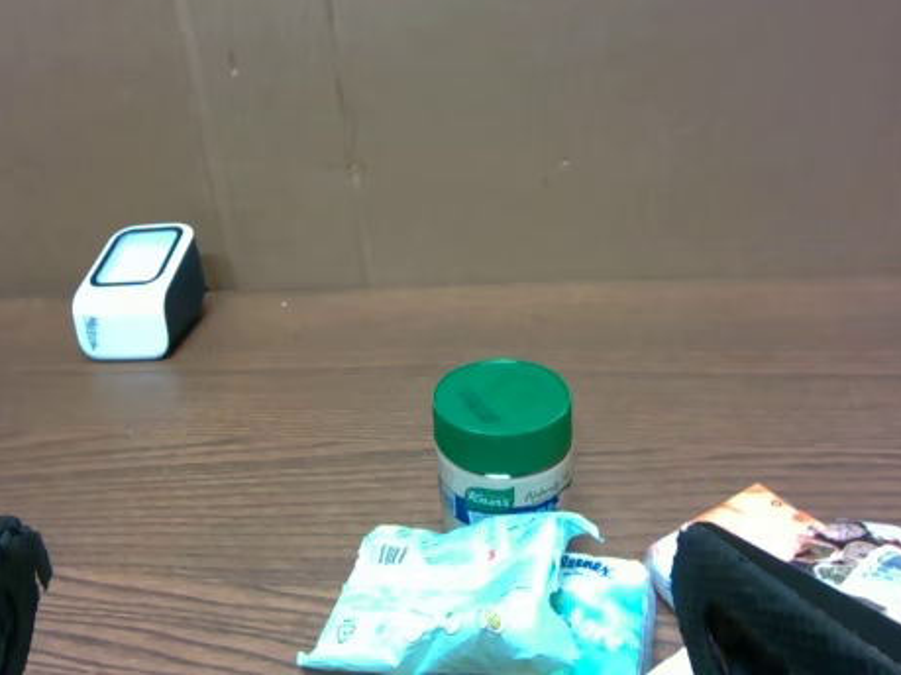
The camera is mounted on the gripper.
Query: the depth at the teal packet near (x=603, y=603)? Use a full sentence.
Result: The teal packet near (x=603, y=603) is at a depth of 25.7 centimeters.
Query: How far is the green lid beyond where the jaws currently end, along the gripper axis? Use a full sentence.
Result: For the fingertips to be even with the green lid, the arm must advance 18.5 centimeters.
Query: What move in the plane perpendicular to the gripper's axis makes the tool tip face the teal packet near (x=603, y=603) head-on? Use a full sentence.
Result: To face the teal packet near (x=603, y=603) head-on, the hand should translate 9.4 centimeters to the right and 14.0 centimeters down.
Query: Is the snack bag near (x=442, y=609) left or right of the gripper, and by how much? Use a full sentence.
Result: The left/right gap between the gripper fingers and the snack bag near (x=442, y=609) measures 2.9 centimeters to the right.
Query: How far must the jaws travel forward to reach the level of the snack bag near (x=442, y=609)? Use a full sentence.
Result: Counting only the direction the gripper points, the snack bag near (x=442, y=609) is ahead of the jaw tips by 11.4 centimeters.
Query: teleop check: sideways distance from claw to the green lid? Use a full sentence.
Result: Laterally, the green lid lies away from the gripper tips by 6.2 centimeters to the right.
